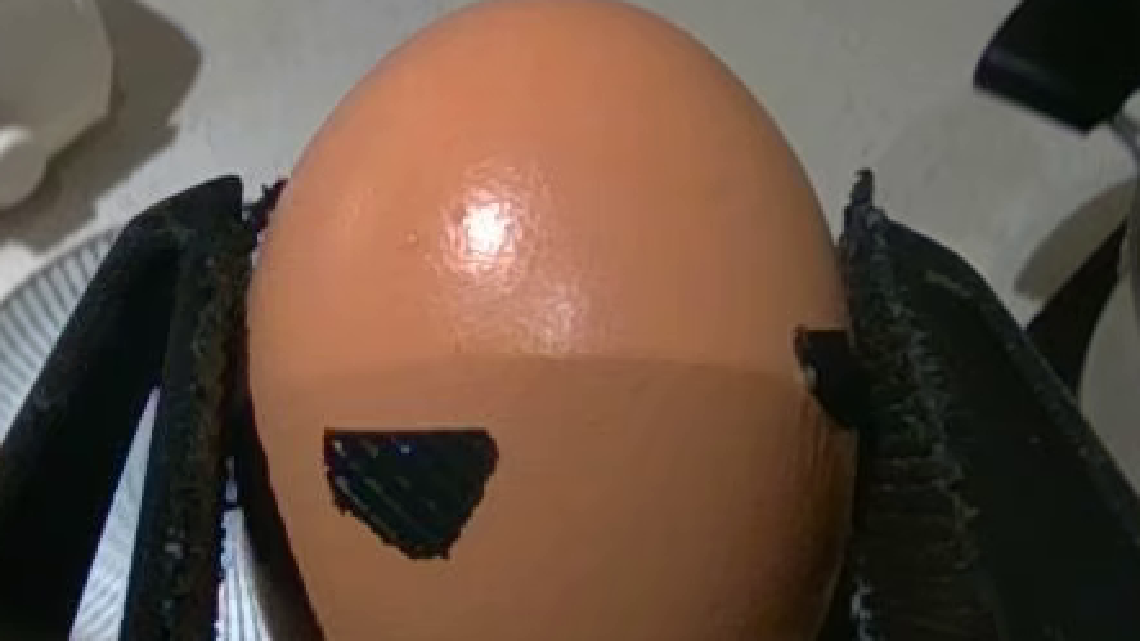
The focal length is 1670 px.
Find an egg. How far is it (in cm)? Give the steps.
Location: (551, 456)
Opposite edges: (253, 427), (837, 427)
Apparent size = 837 - 253 = 584 px
Real size ≈ 3.5 cm
Distance from the camera = focal length * real size / apparent size = 1670 * 3.5 / 584 = 10.0 cm
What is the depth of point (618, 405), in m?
0.092
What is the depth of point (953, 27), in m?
0.664
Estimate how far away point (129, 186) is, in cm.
62.7
